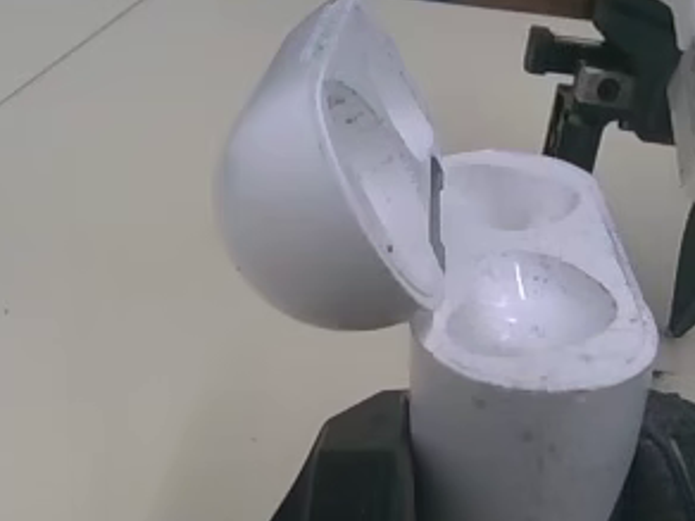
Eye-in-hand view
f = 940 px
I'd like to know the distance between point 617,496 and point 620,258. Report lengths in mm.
22 millimetres
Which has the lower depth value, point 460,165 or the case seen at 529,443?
The case seen at 529,443
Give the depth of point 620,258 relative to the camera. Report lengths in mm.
86 millimetres
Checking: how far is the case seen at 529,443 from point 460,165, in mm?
34 millimetres
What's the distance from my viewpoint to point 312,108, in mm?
72 millimetres
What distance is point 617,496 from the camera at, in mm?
78 millimetres
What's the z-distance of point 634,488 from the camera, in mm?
78 millimetres
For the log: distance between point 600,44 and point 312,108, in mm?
224 millimetres
